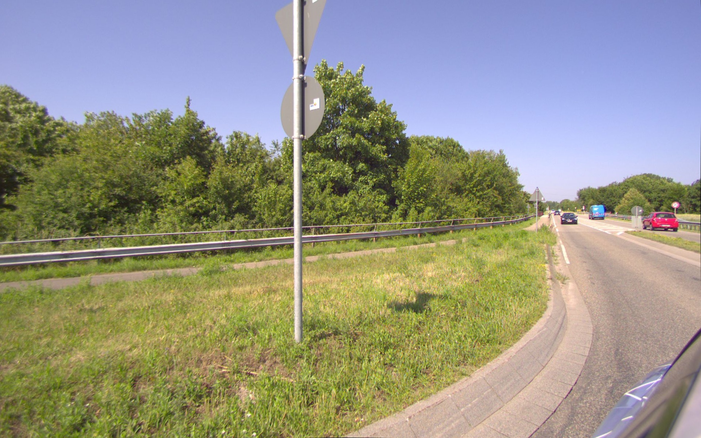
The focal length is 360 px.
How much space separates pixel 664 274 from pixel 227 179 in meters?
15.3

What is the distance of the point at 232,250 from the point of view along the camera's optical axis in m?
14.2

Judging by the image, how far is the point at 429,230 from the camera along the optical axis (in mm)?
22077

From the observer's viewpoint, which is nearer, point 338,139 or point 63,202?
point 63,202

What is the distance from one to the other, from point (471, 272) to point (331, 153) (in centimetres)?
1777

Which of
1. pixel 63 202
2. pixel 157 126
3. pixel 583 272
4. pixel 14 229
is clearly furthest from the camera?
pixel 157 126

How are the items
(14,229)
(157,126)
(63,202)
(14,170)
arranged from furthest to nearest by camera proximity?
(157,126) → (14,170) → (63,202) → (14,229)

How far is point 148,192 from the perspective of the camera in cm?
1595

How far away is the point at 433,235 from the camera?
22.3 meters

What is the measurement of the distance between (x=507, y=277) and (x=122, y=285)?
28.1 feet

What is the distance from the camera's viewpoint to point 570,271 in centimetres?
951

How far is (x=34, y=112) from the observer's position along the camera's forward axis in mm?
29264

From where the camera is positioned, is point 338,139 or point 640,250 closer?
point 640,250

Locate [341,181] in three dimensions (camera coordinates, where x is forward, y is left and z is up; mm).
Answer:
(22369, 295, 1975)

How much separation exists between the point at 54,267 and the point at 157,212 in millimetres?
5559

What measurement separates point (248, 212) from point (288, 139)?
943 cm

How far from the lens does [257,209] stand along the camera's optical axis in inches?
656

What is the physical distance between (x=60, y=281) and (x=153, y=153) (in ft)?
29.2

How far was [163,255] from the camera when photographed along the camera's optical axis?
13.0m

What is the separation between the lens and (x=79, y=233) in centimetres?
1308

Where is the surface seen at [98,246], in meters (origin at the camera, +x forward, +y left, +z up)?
(11.52, 7.86, -0.98)

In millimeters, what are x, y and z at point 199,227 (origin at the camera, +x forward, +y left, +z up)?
(14374, 5820, -477)
